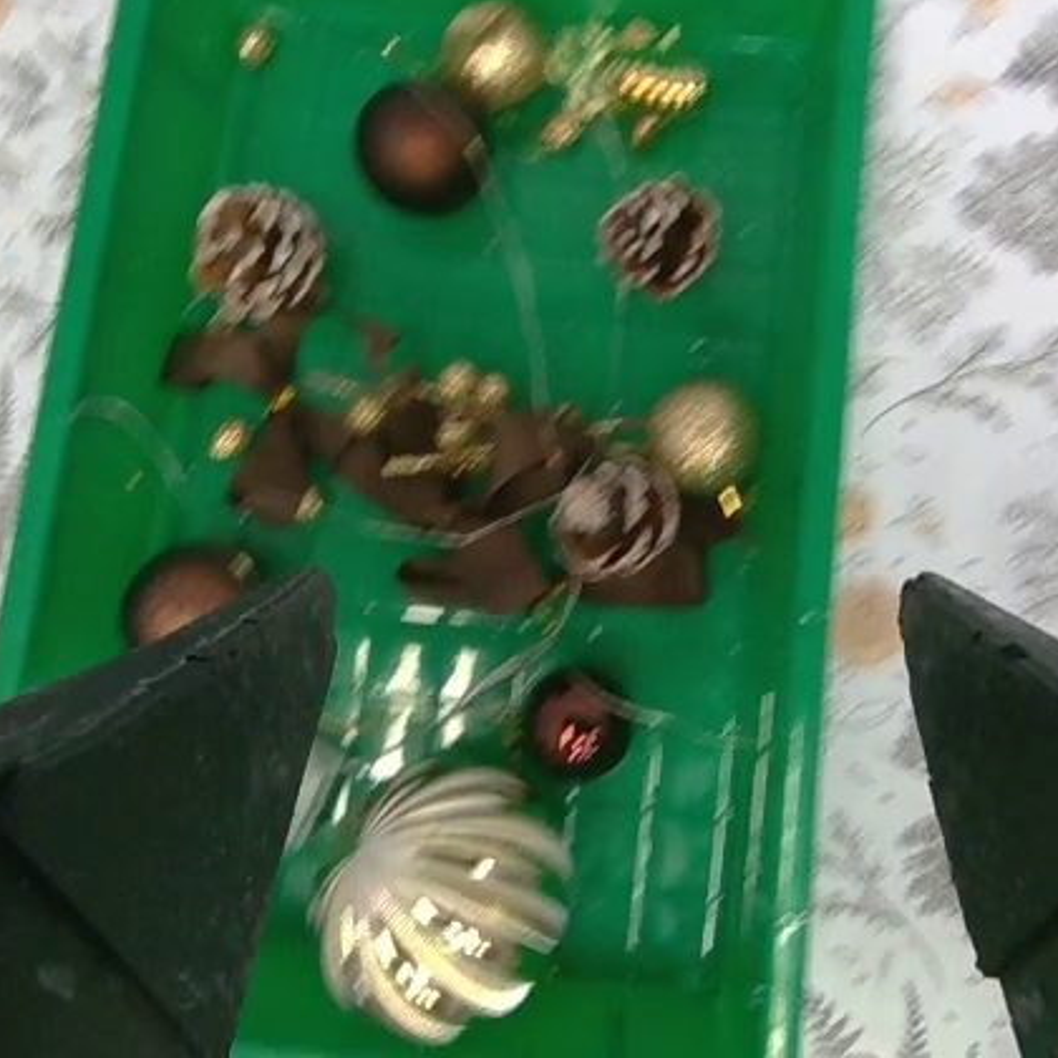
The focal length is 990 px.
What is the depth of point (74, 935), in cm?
8.0
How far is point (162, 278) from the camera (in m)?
0.338
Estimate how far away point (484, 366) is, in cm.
35.7
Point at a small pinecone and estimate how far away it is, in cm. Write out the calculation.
Pixel: (663, 227)
Endpoints: (622, 278), (700, 192)
Size in pixels = √((700 − 622)² + (278 − 192)²) = 116 px
Physical size ≈ 3.8 cm
Depth = focal length × physical size ÷ size in pixels = 990 × 3.8 ÷ 116 = 32.4 cm
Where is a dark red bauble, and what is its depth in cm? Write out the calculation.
Pixel: (416, 137)
Endpoints: (421, 81), (421, 212)
Size in pixels = 212 − 81 = 131 px
Physical size ≈ 4.3 cm
Depth = focal length × physical size ÷ size in pixels = 990 × 4.3 ÷ 131 = 32.5 cm
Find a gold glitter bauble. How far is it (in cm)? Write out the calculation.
Pixel: (704, 426)
Endpoints: (666, 396), (744, 475)
Size in pixels = √((744 − 666)² + (475 − 396)²) = 111 px
Physical size ≈ 3.6 cm
Depth = focal length × physical size ÷ size in pixels = 990 × 3.6 ÷ 111 = 32.1 cm
